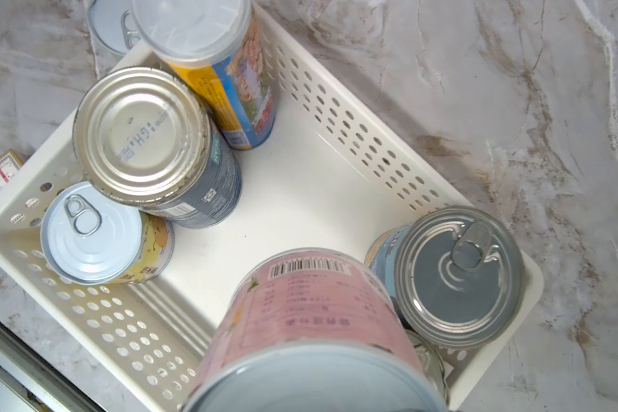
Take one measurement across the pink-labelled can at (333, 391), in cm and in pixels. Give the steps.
Actual size ≈ 5.7 cm
Edge pixels: (194, 391), (435, 391)
Size in the image = 435 - 194 = 241 px
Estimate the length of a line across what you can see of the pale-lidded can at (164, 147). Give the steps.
Actual size ≈ 8.0 cm
Edge pixels: (97, 189), (210, 119)
Size in the image = sqrt((210 - 97)^2 + (189 - 119)^2) = 133 px
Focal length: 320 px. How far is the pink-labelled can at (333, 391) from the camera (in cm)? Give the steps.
Distance = focal length * actual size / size in the image = 320 * 5.7 / 241 = 7.6 cm
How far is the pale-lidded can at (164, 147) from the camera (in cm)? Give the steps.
Distance = focal length * actual size / size in the image = 320 * 8.0 / 133 = 19.2 cm
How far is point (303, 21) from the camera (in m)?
0.325
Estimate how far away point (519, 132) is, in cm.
32.7
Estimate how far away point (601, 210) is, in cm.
32.5
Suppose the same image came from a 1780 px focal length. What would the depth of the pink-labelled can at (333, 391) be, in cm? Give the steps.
Distance = focal length * actual size / size in the image = 1780 * 5.7 / 241 = 42.1 cm
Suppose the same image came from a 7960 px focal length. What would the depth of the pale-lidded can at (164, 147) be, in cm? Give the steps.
Distance = focal length * actual size / size in the image = 7960 * 8.0 / 133 = 478.8 cm
